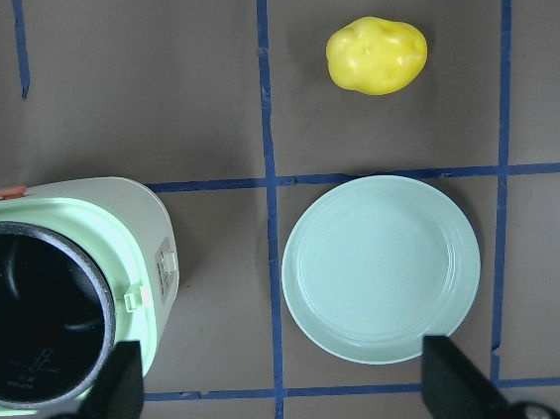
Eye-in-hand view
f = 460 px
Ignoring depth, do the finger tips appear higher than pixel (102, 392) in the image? yes
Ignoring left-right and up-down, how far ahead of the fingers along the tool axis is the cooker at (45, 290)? about 0.266 m
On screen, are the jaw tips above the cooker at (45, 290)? no
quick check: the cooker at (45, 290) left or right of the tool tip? left
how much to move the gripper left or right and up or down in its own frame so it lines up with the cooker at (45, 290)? 0.201 m to the left; 0.070 m down
